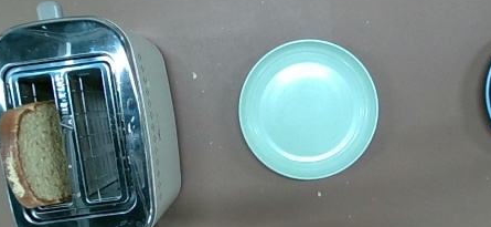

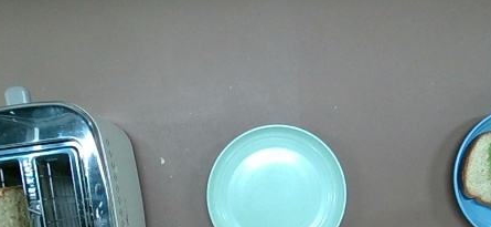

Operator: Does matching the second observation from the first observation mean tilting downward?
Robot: no
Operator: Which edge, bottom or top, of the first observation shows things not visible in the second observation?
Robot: bottom
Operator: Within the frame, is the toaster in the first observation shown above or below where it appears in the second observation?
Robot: above
